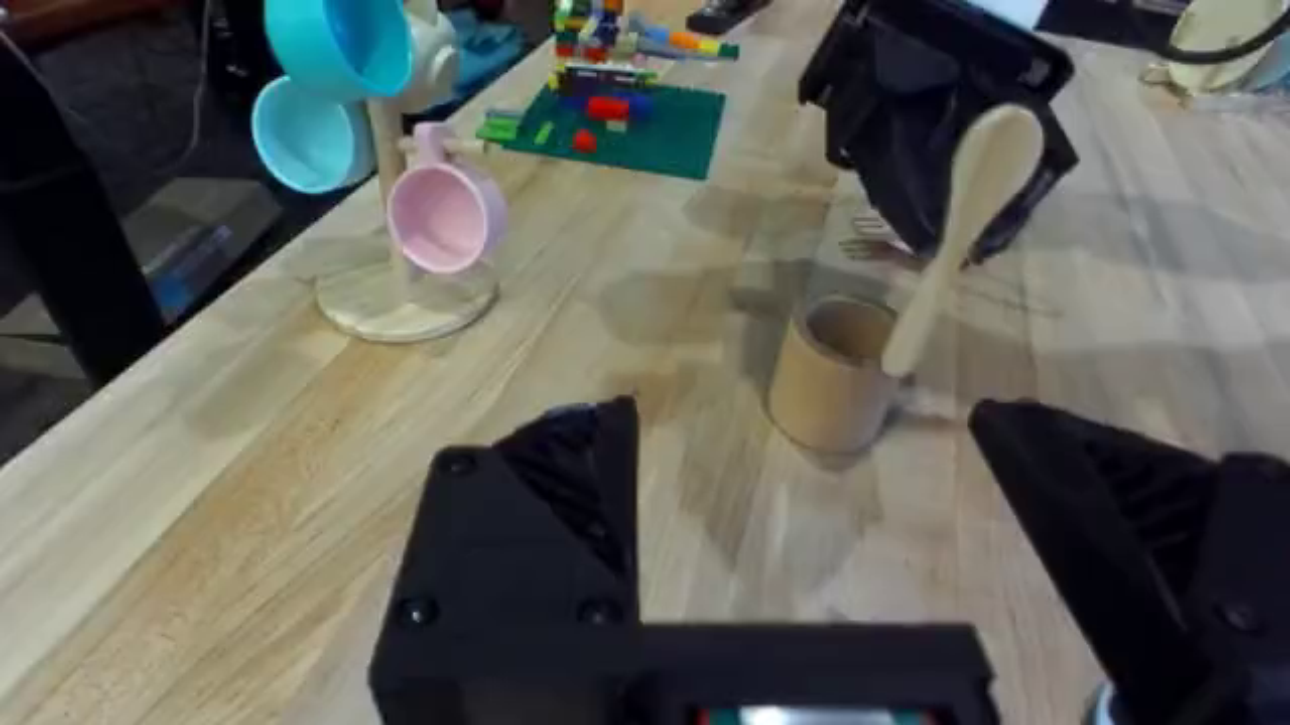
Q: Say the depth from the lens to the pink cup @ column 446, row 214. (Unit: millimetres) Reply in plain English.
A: The pink cup @ column 446, row 214 sits 379 millimetres from the camera.
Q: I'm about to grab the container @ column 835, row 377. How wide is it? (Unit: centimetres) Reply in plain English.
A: To fit around the container @ column 835, row 377, the fingers should spread 5.9 centimetres.
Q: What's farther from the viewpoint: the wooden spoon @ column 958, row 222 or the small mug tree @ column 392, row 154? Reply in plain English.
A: Between the small mug tree @ column 392, row 154 and the wooden spoon @ column 958, row 222, the one that lies farther from the camera is the small mug tree.
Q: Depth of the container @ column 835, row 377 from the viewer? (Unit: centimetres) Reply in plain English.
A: The container @ column 835, row 377 appears at a camera distance of 33.5 centimetres.
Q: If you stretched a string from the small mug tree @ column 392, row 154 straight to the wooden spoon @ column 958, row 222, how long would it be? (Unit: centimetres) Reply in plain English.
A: The direct distance between the small mug tree @ column 392, row 154 and the wooden spoon @ column 958, row 222 works out to 26.6 centimetres.
